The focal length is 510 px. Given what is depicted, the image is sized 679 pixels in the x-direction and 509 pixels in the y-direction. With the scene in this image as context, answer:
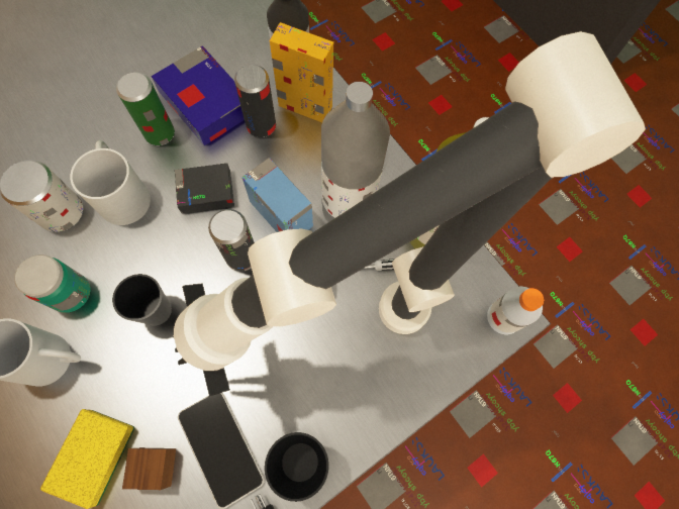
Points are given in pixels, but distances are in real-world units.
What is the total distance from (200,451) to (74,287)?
0.301 meters

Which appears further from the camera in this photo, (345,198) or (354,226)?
(345,198)

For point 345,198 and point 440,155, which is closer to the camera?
point 440,155

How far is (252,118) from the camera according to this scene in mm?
857

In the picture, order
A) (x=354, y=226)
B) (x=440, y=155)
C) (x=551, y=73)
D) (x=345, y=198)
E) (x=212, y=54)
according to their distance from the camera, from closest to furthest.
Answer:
(x=551, y=73) → (x=440, y=155) → (x=354, y=226) → (x=345, y=198) → (x=212, y=54)

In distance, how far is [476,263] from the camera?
0.847m

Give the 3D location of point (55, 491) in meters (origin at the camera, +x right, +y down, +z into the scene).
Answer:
(-0.377, 0.315, 0.692)

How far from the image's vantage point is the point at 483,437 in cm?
136.7

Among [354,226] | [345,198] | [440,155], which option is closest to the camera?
[440,155]

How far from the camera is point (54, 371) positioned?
0.745 m

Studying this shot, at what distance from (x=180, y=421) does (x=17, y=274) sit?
303mm

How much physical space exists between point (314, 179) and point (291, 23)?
9.91 inches

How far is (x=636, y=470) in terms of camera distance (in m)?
1.349

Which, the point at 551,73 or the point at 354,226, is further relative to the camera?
the point at 354,226

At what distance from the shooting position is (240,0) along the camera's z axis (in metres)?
1.014

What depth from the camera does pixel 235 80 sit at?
0.794 metres

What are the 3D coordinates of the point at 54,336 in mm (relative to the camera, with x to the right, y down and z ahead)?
(-413, 119, 755)

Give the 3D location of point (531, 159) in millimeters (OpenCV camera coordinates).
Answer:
(123, -61, 325)

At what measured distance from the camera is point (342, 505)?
4.284 feet

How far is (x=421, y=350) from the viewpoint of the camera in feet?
2.615

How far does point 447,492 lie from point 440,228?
1.044 m

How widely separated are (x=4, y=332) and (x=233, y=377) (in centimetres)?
31.9

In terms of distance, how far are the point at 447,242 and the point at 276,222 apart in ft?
1.193
